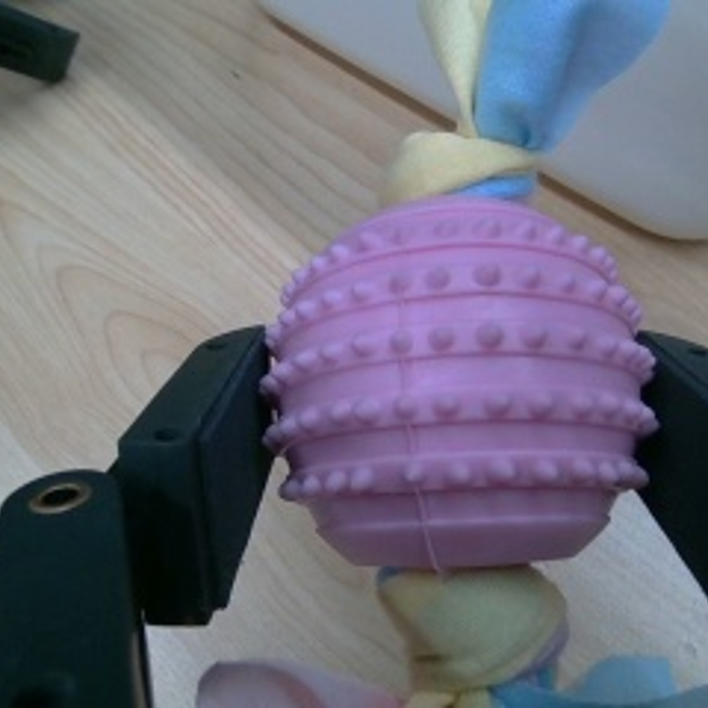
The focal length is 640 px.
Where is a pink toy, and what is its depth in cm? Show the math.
Pixel: (461, 373)
Edges: (458, 199), (458, 564)
Span in the image = 564 - 199 = 365 px
True span: about 4.4 cm
Depth = focal length * true span / span in the image = 640 * 4.4 / 365 = 7.7 cm
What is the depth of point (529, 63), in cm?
8.2
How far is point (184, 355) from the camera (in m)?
0.210
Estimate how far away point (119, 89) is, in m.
0.273
